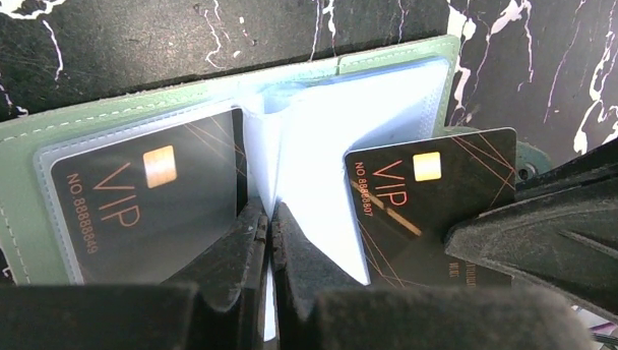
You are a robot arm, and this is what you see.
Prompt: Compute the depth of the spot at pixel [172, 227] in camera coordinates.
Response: ~12.9 cm

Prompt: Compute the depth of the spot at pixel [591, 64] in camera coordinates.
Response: ~24.6 cm

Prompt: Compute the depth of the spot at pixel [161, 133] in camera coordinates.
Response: ~11.5 cm

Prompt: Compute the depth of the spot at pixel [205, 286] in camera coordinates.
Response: ~7.6 cm

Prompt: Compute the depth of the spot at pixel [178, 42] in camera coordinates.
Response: ~10.9 cm

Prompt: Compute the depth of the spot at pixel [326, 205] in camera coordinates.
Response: ~15.9 cm

